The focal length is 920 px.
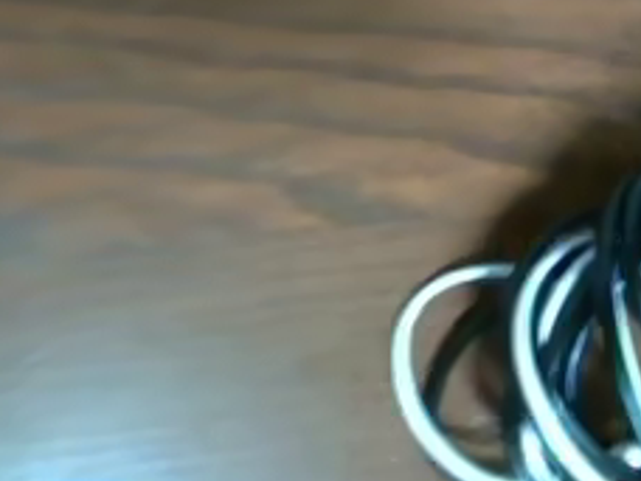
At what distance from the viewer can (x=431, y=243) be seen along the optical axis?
9.23 inches

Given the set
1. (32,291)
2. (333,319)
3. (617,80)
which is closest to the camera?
(32,291)

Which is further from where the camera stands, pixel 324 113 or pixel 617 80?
pixel 617 80

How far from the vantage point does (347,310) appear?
0.228 metres

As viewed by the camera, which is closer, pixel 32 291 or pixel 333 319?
pixel 32 291

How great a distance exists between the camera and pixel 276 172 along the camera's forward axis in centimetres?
22.0

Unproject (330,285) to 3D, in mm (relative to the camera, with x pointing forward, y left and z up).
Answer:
(226, -2, -11)

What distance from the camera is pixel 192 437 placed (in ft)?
0.715

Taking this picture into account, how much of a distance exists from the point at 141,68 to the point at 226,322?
0.063 meters

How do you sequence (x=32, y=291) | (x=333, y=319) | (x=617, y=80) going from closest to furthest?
(x=32, y=291), (x=333, y=319), (x=617, y=80)

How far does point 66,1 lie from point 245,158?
2.15 inches

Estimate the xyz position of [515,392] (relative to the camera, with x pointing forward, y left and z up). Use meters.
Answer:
(0.217, -0.045, -0.035)

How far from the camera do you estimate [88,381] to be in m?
0.209

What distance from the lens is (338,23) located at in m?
0.222

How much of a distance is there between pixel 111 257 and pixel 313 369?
0.187ft

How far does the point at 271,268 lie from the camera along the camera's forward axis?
0.221 metres

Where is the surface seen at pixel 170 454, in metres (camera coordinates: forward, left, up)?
(0.217, 0.036, -0.050)

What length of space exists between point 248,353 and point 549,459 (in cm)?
7.5

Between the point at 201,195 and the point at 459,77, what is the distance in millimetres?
73

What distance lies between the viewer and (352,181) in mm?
226

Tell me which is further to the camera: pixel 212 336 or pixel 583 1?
pixel 583 1

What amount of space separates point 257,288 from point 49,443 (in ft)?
0.196

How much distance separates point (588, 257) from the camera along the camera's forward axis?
218 mm
